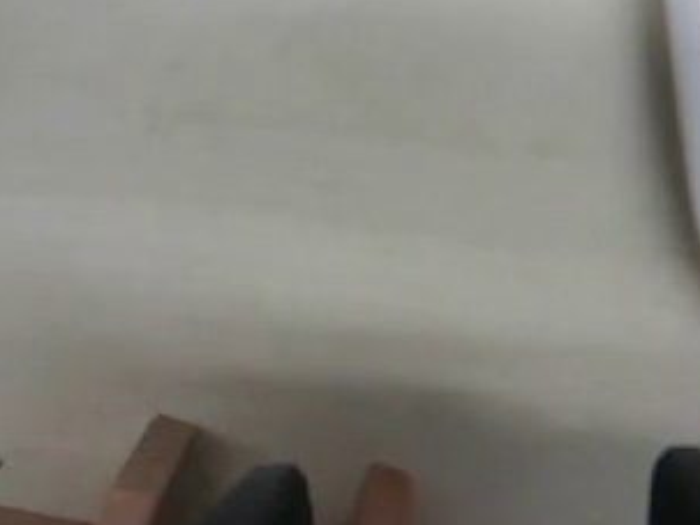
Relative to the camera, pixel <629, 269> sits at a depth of 158 mm.
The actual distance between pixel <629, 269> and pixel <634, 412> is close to 21 mm.
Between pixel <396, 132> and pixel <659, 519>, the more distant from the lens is pixel <396, 132>.
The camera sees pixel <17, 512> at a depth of 166 mm.
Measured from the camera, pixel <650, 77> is 152 mm away.
